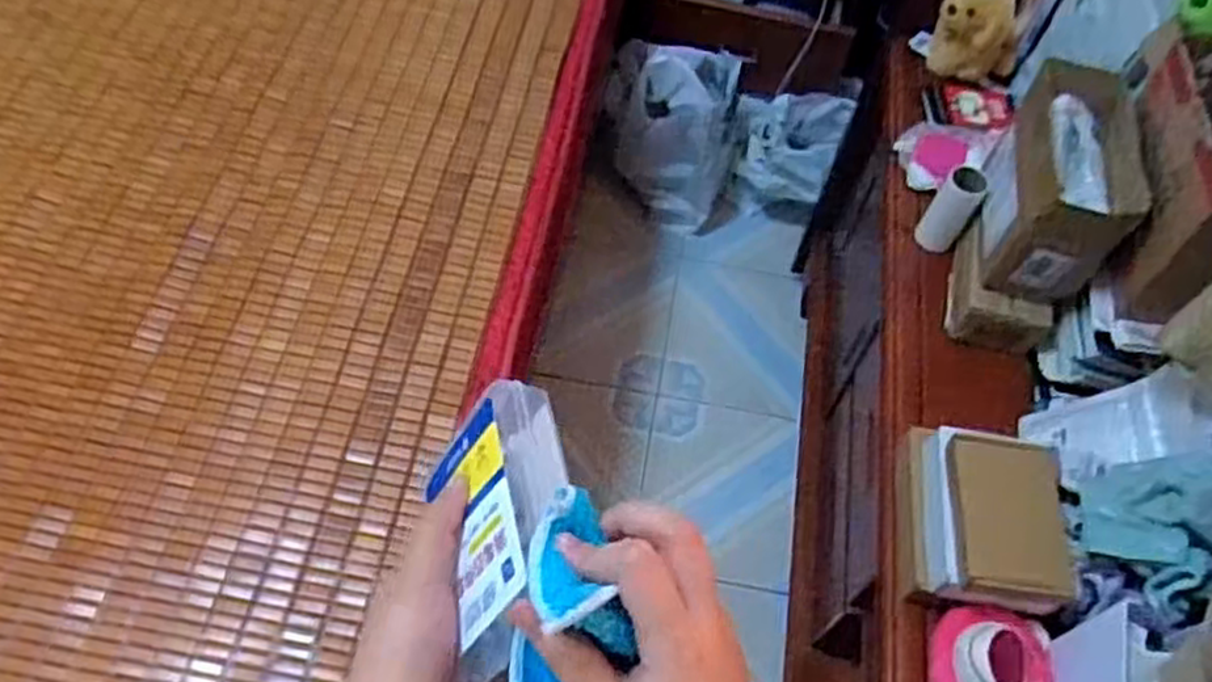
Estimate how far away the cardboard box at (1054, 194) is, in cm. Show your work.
Opposite edges: (1051, 58), (1051, 303)
Actual span ≈ 24.8 cm
Span in the image = 303 − 58 = 245 px
Focal length ≈ 940 px
Depth = focal length × actual span ÷ span in the image = 940 × 24.8 ÷ 245 = 95.2 cm
